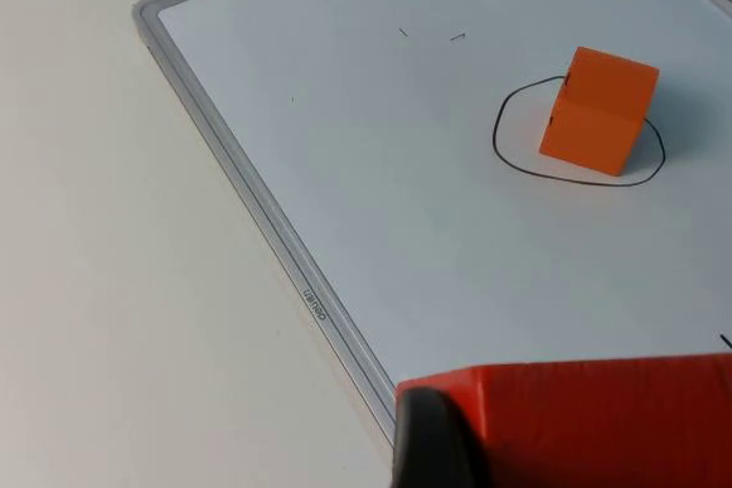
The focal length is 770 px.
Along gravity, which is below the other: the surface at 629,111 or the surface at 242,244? surface at 242,244
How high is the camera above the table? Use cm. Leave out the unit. 39.5
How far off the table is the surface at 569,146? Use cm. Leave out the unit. 2.0
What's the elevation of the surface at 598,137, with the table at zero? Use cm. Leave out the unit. 3.5
